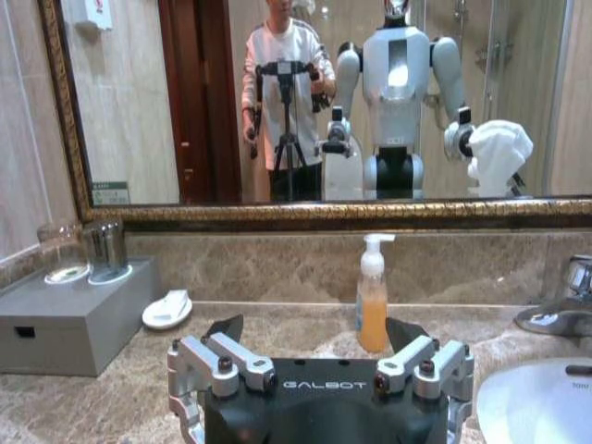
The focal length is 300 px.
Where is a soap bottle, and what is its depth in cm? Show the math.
Position in the image: (372, 308)
Edges: (357, 292), (386, 294)
Span in the image = sqrt((386 - 357)^2 + (294 - 292)^2) = 29 px
Physical span: about 4.9 cm
Depth = focal length * physical span / span in the image = 300 * 4.9 / 29 = 50.7 cm
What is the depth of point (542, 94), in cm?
213.5
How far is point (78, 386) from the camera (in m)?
0.492
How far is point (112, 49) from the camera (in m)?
0.910
